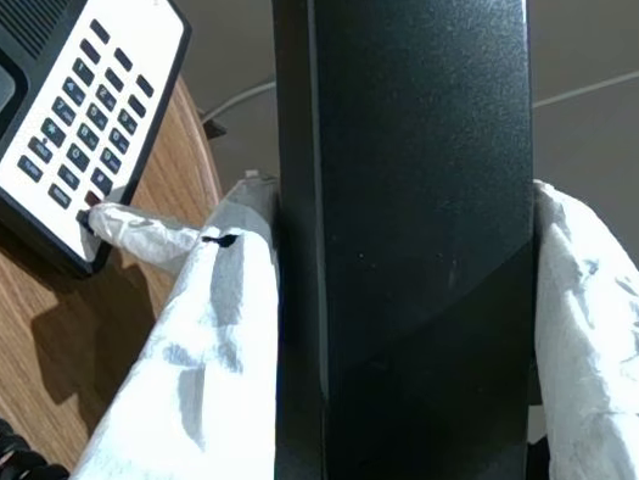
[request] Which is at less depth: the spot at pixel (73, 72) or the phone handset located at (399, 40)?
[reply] the phone handset located at (399, 40)
